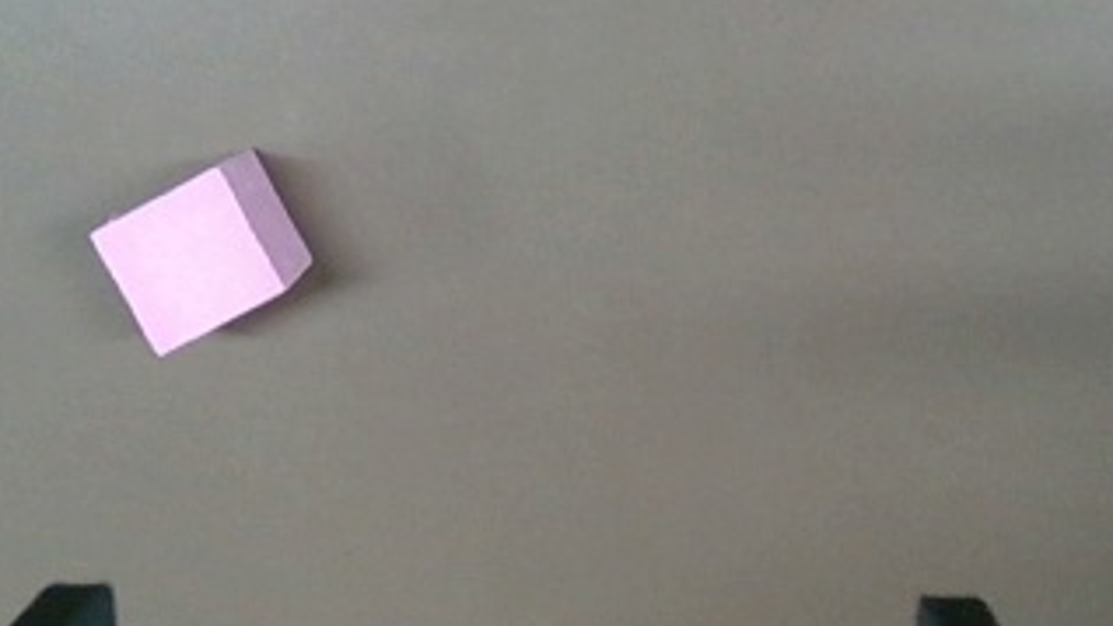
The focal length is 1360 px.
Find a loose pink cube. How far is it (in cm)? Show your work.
Location: (201, 253)
Endpoints: (123, 297), (283, 211)
Apparent size = sqrt((283 - 123)**2 + (297 - 211)**2) = 182 px
Physical size ~ 7.5 cm
Depth = focal length * physical size / apparent size = 1360 * 7.5 / 182 = 56.0 cm
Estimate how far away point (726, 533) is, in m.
0.639
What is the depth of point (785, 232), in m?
0.622
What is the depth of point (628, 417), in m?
0.632
